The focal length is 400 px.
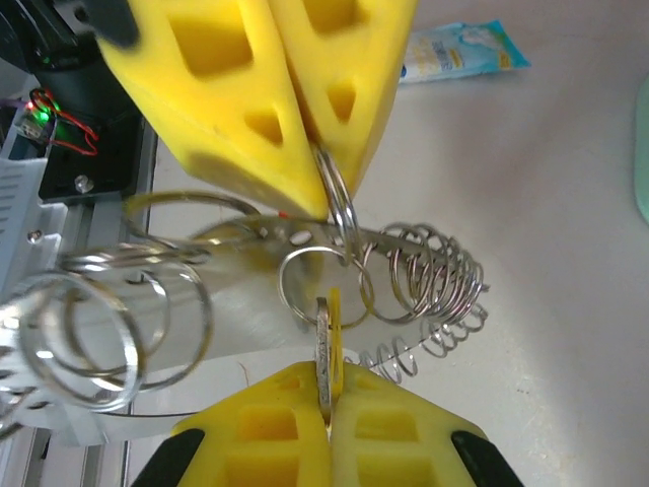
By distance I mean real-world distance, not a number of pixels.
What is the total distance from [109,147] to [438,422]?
0.337m

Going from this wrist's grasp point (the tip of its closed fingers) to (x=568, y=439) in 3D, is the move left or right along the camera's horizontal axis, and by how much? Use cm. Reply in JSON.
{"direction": "right", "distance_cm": 13.6}

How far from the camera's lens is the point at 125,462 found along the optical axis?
8.32 inches

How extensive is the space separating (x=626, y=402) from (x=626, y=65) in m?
0.362

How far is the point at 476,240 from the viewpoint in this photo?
292 mm

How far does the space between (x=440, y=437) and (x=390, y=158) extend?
11.60 inches

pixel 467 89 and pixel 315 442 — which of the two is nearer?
pixel 315 442

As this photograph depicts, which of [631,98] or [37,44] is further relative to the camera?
[631,98]

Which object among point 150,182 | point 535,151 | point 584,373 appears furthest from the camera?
point 535,151

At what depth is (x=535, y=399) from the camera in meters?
0.231

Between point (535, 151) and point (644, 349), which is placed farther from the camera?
point (535, 151)

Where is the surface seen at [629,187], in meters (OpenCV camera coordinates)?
(0.250, -0.046, 0.321)

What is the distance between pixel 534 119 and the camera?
366 millimetres

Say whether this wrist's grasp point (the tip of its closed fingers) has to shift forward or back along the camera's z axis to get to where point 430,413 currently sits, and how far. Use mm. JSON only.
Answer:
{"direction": "back", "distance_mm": 25}

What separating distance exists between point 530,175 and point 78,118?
0.370m

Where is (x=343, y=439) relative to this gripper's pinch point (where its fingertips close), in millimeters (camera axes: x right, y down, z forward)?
(2, -3, -33)

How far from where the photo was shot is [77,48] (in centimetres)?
27.2

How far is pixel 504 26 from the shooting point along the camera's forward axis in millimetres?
452

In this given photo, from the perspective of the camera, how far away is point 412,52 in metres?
0.396

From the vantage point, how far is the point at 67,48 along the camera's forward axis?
26.8 centimetres

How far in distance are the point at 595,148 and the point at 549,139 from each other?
0.039 meters

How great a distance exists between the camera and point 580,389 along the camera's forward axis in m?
0.235

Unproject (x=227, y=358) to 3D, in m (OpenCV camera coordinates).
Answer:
(-0.058, 0.070, 0.242)

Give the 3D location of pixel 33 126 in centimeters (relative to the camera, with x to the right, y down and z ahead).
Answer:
(-23.0, -9.3, 31.5)

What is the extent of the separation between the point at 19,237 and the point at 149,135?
12.8 cm

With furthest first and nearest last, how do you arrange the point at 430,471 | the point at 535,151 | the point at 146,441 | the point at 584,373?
1. the point at 535,151
2. the point at 584,373
3. the point at 146,441
4. the point at 430,471

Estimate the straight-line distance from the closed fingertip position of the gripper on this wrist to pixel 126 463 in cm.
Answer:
17.9
